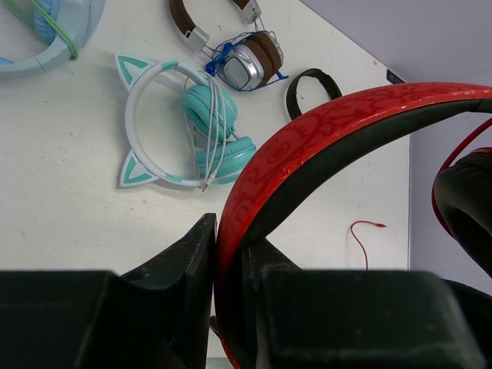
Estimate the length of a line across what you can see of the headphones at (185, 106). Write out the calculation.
Actual size: about 16.8 cm
Endpoints: (184, 63), (189, 186)
Size in the image = sqrt((189 - 184)^2 + (186 - 63)^2) = 123 px
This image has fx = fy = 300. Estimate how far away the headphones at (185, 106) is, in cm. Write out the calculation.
Depth = focal length * actual size / size in the image = 300 * 16.8 / 123 = 41.0 cm
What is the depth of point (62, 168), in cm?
37.2
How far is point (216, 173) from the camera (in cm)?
41.7
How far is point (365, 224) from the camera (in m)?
0.666
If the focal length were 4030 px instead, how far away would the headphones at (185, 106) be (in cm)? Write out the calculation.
Depth = focal length * actual size / size in the image = 4030 * 16.8 / 123 = 550.4 cm
